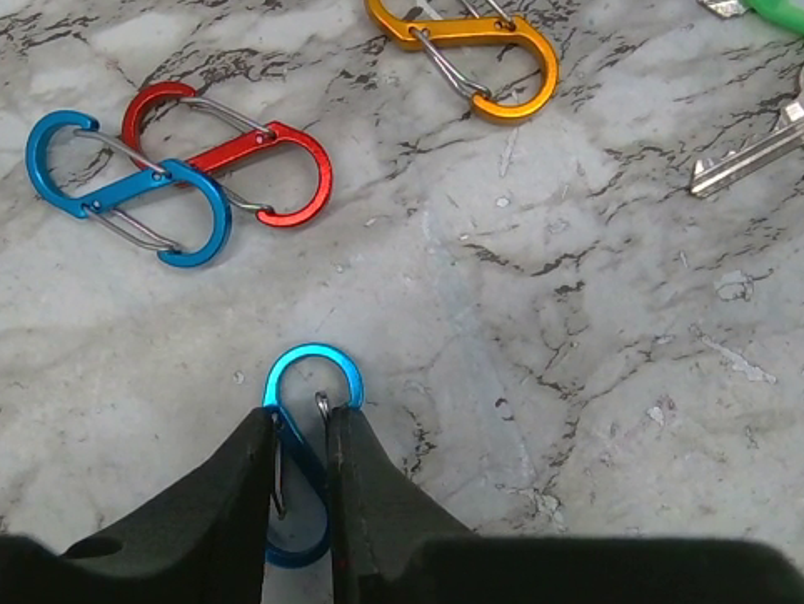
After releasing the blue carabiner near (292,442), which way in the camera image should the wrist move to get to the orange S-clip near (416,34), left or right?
Right.
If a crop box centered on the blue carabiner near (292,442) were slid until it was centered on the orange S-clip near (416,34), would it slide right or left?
Right.
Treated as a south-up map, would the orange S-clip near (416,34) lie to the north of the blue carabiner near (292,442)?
No.
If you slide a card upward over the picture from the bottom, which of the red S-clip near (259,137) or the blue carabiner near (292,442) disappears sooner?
The blue carabiner.
